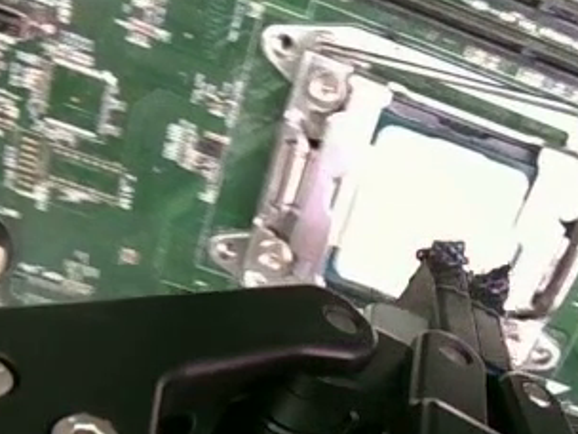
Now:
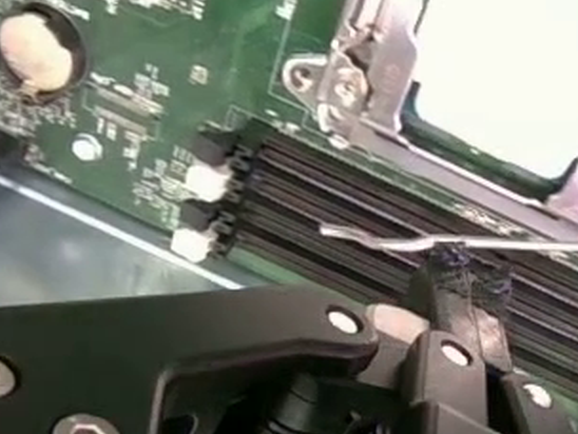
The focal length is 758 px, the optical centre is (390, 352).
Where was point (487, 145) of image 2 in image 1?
hidden
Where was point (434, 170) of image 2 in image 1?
hidden
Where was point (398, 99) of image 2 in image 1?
[318, 263]
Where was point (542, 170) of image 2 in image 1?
hidden
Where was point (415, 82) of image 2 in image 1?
[333, 247]
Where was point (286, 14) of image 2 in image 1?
[209, 199]
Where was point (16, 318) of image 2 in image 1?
on the gripper
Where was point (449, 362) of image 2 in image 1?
moved
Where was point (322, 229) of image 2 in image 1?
hidden
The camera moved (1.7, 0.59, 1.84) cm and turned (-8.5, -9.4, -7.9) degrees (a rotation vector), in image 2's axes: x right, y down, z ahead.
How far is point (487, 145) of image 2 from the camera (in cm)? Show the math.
In image 1: hidden, so can't triangulate
Estimated depth ≈ 17.6 cm
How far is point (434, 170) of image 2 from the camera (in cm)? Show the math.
In image 1: hidden, so can't triangulate
Estimated depth ≈ 18.9 cm
